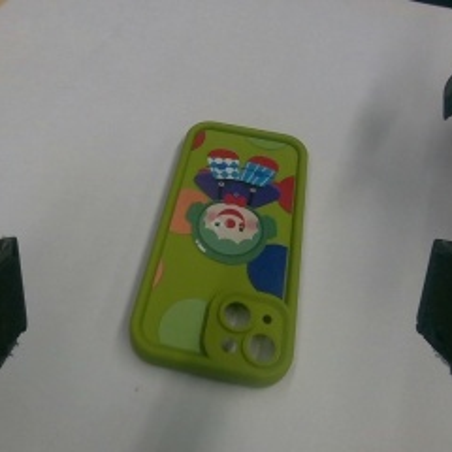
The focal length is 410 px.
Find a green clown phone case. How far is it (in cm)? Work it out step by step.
Pixel: (215, 306)
Edge pixels: (155, 239), (298, 265)
Apparent size = √((298 - 155)² + (265 - 239)²) = 145 px
Real size ≈ 7.4 cm
Distance from the camera = focal length × real size / apparent size = 410 × 7.4 / 145 = 20.9 cm
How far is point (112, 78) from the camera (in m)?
0.30
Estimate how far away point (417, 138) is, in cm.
27.4
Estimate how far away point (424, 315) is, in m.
0.09
